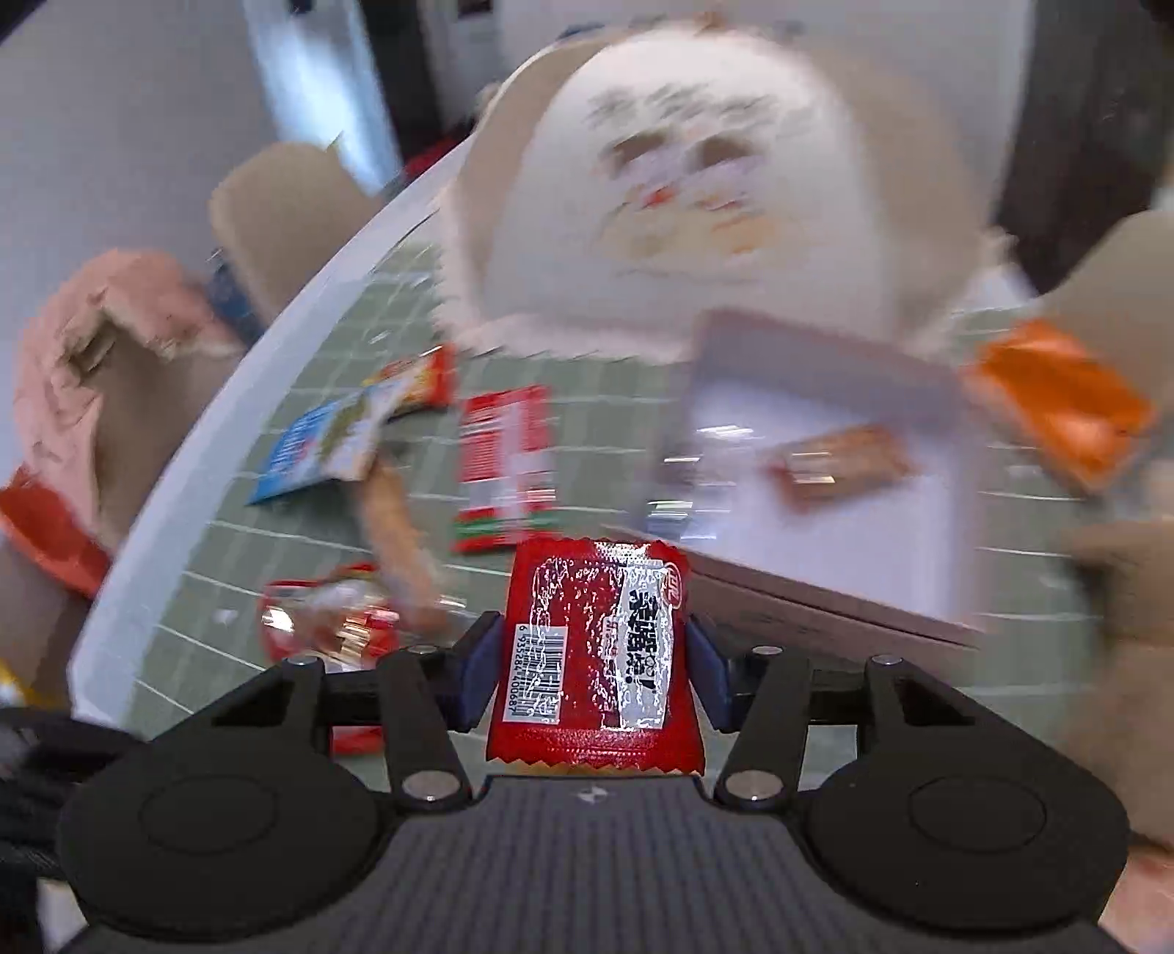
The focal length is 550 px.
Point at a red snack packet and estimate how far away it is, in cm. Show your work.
Pixel: (593, 687)
Edges: (503, 648), (684, 657)
Span in the image = sqrt((684 - 503)^2 + (657 - 648)^2) = 181 px
Actual span ≈ 4.3 cm
Distance from the camera = focal length * actual span / span in the image = 550 * 4.3 / 181 = 13.1 cm
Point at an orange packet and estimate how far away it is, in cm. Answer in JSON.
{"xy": [1037, 376], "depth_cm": 32.6}
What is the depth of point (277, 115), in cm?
180.0
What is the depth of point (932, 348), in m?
0.43
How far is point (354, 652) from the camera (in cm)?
28.9
